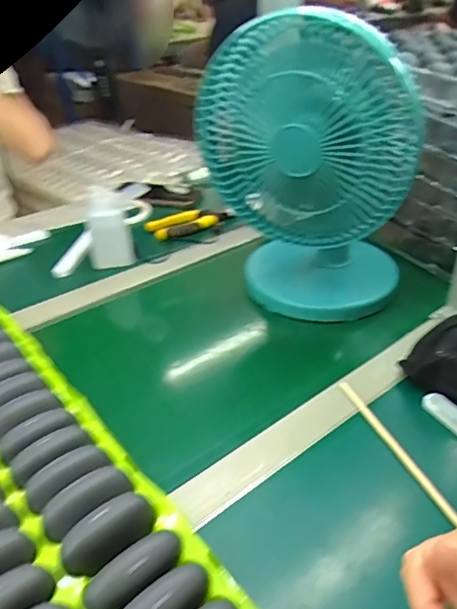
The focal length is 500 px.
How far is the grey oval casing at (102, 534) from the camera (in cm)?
34.3
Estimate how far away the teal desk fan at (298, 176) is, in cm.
58.1
